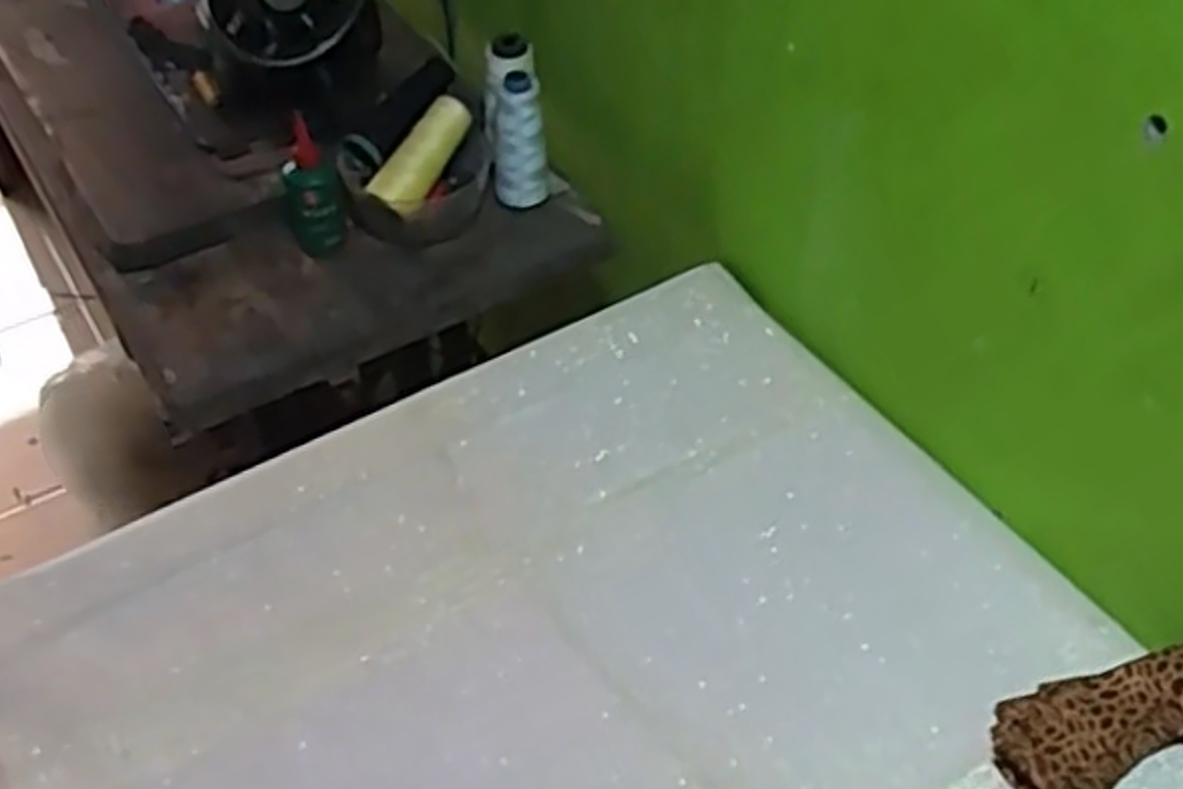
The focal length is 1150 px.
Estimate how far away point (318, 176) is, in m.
0.90
